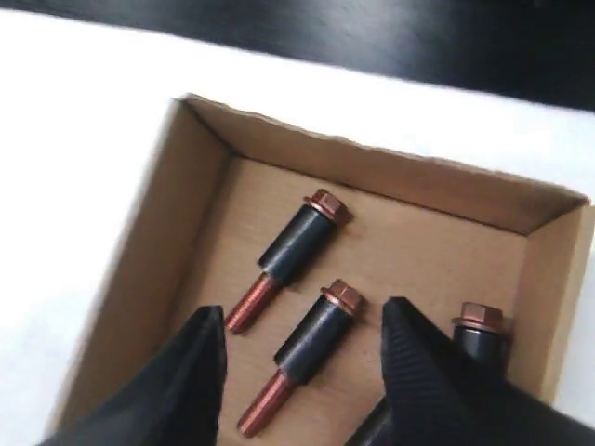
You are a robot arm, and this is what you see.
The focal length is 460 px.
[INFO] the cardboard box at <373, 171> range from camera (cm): 19.8
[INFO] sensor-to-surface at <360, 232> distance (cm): 22.0
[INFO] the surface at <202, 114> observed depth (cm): 20.6
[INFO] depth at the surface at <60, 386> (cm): 22.0
